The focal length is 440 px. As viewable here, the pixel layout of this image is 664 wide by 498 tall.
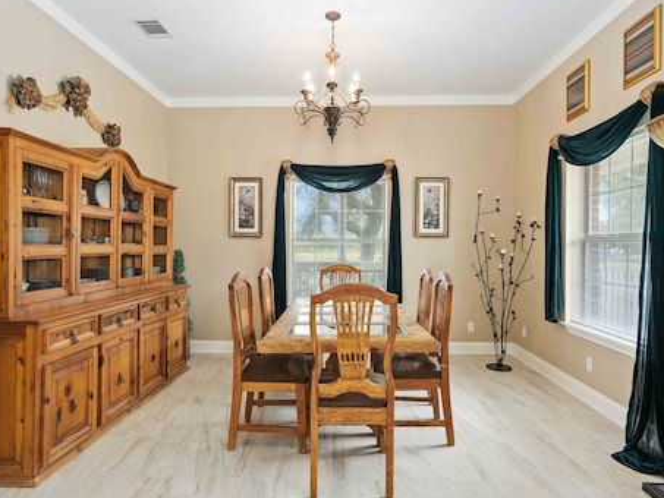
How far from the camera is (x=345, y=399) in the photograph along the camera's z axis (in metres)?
2.33

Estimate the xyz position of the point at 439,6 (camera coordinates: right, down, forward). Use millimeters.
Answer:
(780, -1765, 3219)

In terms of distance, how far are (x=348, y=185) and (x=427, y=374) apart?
2864mm

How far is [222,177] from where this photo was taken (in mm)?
5337

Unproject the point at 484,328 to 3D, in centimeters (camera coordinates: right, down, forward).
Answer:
(181, 95, 522)

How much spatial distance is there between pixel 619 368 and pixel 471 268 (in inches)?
84.9

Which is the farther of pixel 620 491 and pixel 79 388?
pixel 79 388

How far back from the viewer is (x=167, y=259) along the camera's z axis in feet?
14.4

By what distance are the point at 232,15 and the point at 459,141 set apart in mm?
2985

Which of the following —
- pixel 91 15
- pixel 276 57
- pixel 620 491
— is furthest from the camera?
pixel 276 57

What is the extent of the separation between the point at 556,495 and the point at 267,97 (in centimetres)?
468

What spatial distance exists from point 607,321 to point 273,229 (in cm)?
352

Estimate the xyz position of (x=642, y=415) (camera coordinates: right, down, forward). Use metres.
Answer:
(1.90, 1.02, 2.67)

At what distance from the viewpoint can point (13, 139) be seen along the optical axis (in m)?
2.41

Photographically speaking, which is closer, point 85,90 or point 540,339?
point 85,90

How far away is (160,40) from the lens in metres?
3.84

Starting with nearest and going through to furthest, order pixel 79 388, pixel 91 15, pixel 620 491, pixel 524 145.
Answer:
pixel 620 491 < pixel 79 388 < pixel 91 15 < pixel 524 145

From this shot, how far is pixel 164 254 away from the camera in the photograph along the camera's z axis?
4367 mm

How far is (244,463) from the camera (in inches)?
103

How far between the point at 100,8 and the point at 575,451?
4.52 metres

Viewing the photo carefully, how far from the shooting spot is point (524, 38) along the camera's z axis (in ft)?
12.4

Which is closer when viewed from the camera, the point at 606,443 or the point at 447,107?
the point at 606,443

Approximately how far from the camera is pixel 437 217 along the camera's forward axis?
5253mm
